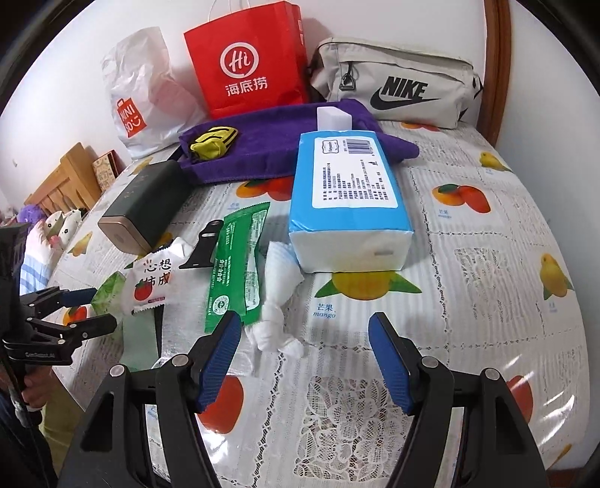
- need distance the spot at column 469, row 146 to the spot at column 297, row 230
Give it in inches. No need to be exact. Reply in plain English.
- About 16 inches, straight-line.
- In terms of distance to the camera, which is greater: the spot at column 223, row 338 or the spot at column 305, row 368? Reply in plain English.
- The spot at column 305, row 368 is further.
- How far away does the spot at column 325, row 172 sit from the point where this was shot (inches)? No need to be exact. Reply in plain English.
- About 7 inches.
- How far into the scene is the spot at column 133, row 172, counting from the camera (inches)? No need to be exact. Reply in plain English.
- Around 17 inches.
